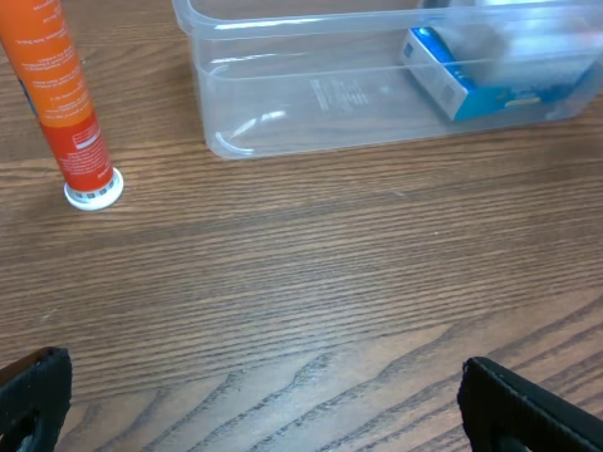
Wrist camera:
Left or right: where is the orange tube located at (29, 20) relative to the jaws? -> Left, judging by the image.
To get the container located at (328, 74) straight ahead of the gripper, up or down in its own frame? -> In the gripper's own frame, the vertical direction toward the container located at (328, 74) is up.
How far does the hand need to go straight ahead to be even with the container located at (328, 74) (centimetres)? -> 16.8 cm forward.
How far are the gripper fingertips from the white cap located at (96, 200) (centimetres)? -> It measures 18.0 cm.
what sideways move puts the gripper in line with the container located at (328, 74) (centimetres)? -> Around 3.6 cm right.
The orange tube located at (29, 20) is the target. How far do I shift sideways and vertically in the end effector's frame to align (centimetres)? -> The gripper should go 8.9 cm left and 7.5 cm up.
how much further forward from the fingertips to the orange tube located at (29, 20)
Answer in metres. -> Estimated 0.103 m.
